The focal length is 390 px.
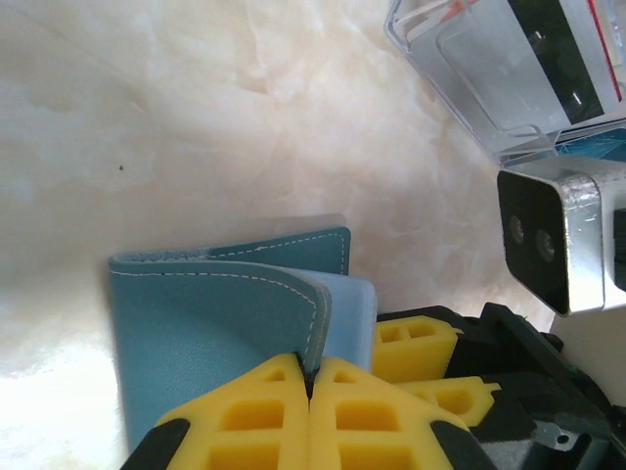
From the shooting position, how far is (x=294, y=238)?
141 millimetres

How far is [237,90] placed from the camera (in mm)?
119

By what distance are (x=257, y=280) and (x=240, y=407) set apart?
0.130ft

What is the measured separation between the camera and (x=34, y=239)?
0.10 metres

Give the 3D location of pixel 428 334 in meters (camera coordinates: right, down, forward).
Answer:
(0.048, 0.037, 0.150)

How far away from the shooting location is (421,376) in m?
0.14

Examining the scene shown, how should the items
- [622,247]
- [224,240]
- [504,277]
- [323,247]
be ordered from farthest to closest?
1. [504,277]
2. [323,247]
3. [224,240]
4. [622,247]

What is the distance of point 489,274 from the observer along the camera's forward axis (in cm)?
23.7

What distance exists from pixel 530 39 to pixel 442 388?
0.426 feet

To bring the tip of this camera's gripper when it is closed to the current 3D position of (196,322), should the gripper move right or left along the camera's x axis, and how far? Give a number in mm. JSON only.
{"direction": "left", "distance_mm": 33}

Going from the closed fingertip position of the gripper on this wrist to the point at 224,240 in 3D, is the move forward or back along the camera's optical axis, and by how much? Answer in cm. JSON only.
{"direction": "forward", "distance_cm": 3.3}

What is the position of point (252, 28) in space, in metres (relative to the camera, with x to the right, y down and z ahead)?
(-0.017, -0.064, 0.117)

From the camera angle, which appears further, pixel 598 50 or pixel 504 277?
pixel 504 277

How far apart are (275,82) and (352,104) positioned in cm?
3.5

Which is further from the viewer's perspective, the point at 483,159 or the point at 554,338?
the point at 483,159

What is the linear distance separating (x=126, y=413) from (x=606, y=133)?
0.23 metres

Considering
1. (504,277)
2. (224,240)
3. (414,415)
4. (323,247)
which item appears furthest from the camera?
(504,277)

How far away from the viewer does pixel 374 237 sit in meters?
0.17

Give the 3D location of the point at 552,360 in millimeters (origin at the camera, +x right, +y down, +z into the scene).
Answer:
(81, 40, 125)

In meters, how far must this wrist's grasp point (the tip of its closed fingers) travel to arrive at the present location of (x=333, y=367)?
0.01

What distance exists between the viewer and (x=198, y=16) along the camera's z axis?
0.353 ft

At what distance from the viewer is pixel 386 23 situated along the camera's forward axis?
0.484 feet

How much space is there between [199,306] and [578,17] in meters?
0.16

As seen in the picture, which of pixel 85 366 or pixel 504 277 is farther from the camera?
pixel 504 277

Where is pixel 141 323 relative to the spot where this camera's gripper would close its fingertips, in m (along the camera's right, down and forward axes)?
(-0.049, -0.010, 0.017)

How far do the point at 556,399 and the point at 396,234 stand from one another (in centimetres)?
9.0

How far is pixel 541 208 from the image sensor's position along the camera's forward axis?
112 mm
